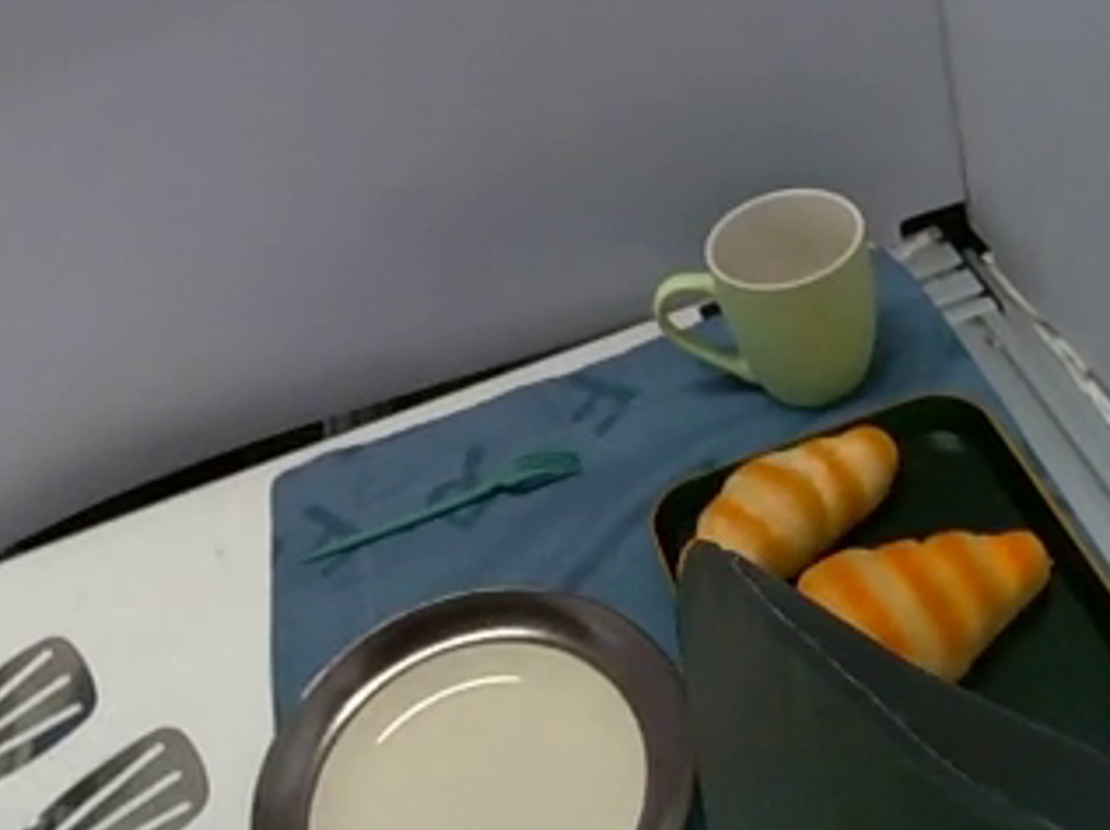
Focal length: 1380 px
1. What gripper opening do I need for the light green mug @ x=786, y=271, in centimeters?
Approximately 9.9 cm.
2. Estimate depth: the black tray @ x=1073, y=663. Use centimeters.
The black tray @ x=1073, y=663 sits about 60.6 cm away.
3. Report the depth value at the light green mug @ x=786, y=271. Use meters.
Close to 0.759 m.
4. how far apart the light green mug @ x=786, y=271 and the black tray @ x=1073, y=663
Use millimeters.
260 mm
